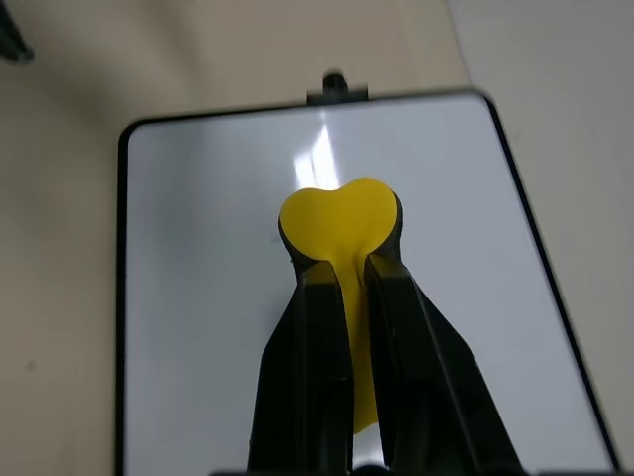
the point at column 324, row 220 camera range (cm):
10.9
farthest of the point at column 375, row 253 and the point at column 524, row 209:
point at column 524, row 209
the point at column 324, row 220 → the point at column 375, row 253 length (cm):
1.7
depth reading for the point at column 494, row 230 (cm):
17.5
the point at column 415, row 315 distance from the point at column 524, row 209 (cm):
13.6
depth to the point at column 364, row 273 (cm):
9.8
camera depth of the point at column 206, row 245 (cm):
16.7
the point at column 415, row 315 camera range (cm):
7.1
